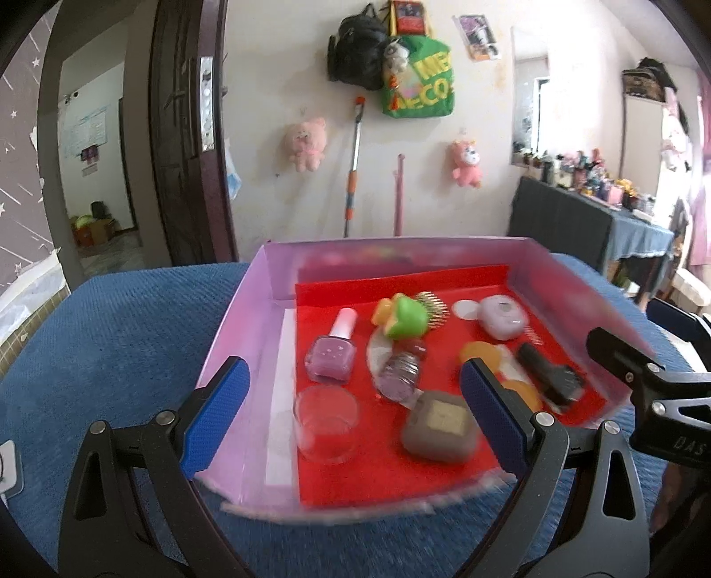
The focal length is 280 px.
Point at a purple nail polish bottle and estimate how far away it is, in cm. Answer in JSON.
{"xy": [329, 360], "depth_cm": 19.9}
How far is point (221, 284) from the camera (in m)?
0.328
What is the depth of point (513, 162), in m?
1.233
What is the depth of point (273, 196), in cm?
119.7
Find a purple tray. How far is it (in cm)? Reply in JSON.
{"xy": [253, 468], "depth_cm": 13.6}
